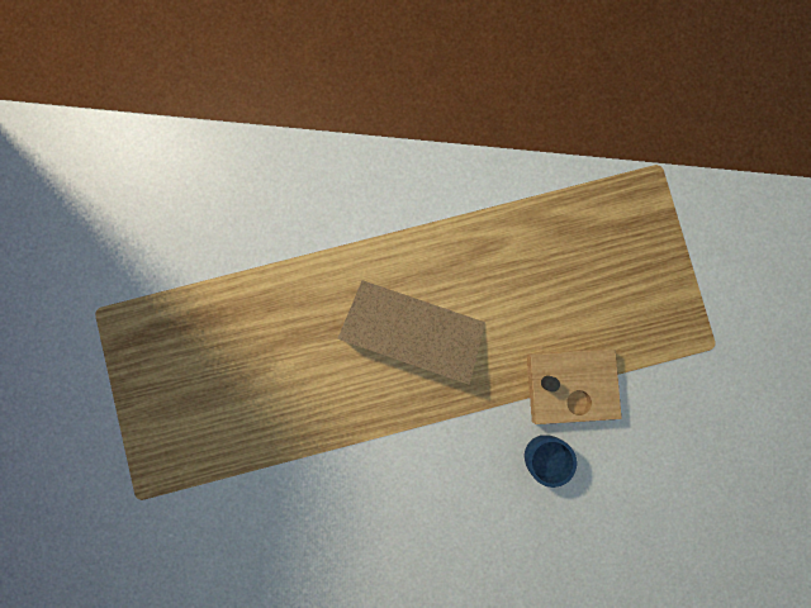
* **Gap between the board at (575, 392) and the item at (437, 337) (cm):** 5.0 centimeters
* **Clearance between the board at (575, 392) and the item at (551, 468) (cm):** 1.2 centimeters
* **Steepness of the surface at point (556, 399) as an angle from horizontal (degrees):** 0 degrees
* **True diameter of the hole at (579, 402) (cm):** 2.5 centimeters
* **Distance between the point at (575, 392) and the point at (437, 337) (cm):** 15.2 centimeters
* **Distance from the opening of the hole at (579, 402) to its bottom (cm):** 1.3 centimeters
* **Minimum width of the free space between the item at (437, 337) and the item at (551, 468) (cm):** 8.7 centimeters
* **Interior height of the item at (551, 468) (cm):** 1.9 centimeters
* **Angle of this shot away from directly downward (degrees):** 4 degrees
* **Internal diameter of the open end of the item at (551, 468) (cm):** 4.0 centimeters
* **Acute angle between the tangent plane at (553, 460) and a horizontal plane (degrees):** 0 degrees
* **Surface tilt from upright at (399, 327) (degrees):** 65 degrees
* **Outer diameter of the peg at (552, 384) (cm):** 1.4 centimeters
